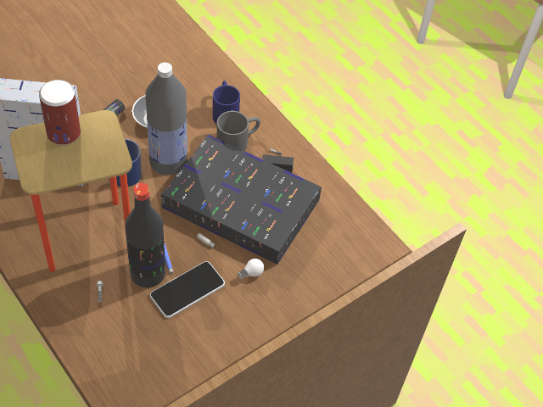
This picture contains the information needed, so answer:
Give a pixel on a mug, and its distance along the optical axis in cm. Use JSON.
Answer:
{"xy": [235, 128], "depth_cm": 228.1}

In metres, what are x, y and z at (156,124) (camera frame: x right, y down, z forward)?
(-0.251, -0.173, 2.069)

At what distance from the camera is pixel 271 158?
2211mm

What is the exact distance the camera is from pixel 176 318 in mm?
1988

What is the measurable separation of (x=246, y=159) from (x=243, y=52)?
1.258 meters

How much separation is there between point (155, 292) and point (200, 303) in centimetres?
9.9

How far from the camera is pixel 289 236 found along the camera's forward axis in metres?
2.069

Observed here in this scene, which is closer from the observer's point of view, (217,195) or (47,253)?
(47,253)

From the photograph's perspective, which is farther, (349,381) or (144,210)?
(349,381)

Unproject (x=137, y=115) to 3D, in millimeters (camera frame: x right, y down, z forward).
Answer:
(-324, -211, 2285)

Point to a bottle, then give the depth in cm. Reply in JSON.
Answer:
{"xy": [145, 241], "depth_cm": 188.3}

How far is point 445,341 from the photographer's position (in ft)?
8.961

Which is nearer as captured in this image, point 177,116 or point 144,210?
point 144,210

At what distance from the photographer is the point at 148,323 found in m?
1.977

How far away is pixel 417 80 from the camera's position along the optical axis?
10.940ft

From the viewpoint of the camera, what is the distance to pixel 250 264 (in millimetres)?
2037

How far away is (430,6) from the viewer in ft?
10.821

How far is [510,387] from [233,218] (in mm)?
1062

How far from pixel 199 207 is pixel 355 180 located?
1.056 meters
